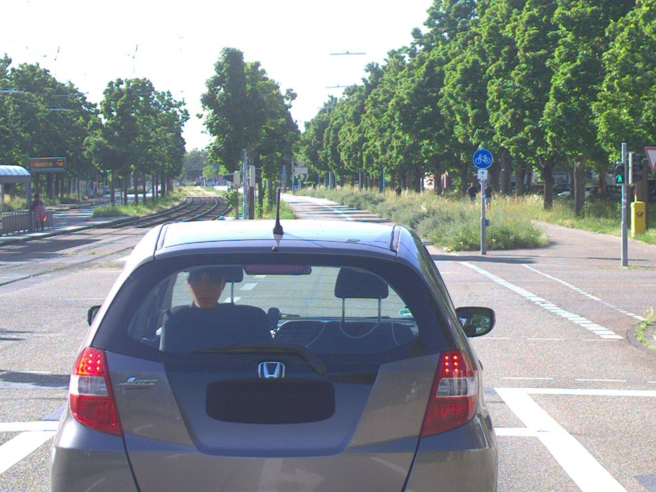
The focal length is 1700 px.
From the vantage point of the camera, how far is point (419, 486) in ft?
19.5

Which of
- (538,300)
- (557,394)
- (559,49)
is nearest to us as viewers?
(557,394)

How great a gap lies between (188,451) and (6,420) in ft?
23.7

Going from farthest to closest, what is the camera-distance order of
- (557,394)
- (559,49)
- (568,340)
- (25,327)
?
(559,49) → (25,327) → (568,340) → (557,394)

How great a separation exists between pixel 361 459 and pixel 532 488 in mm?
4039

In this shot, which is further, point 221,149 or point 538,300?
point 221,149

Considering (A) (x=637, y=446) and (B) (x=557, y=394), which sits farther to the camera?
(B) (x=557, y=394)

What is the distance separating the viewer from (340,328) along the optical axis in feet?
21.1

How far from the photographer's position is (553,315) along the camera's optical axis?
2612 cm

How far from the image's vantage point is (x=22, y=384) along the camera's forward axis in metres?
15.5

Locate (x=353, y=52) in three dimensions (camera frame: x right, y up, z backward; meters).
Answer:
(1.13, 8.37, -74.16)

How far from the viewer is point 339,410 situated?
6.01 m

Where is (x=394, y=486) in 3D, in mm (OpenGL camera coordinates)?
(234, -832, -5921)

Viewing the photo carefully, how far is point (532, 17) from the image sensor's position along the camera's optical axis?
259ft

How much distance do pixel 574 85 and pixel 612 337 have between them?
45.0m

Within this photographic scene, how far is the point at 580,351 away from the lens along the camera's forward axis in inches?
785

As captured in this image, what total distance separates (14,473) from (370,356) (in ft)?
11.6

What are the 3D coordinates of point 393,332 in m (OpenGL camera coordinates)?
(0.29, -0.37, -7.44)

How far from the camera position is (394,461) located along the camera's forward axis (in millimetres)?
5964

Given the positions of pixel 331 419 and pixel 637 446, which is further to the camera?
pixel 637 446

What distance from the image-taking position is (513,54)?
7811 cm

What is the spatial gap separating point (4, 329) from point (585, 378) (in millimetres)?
9377

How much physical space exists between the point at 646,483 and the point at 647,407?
4.21 m
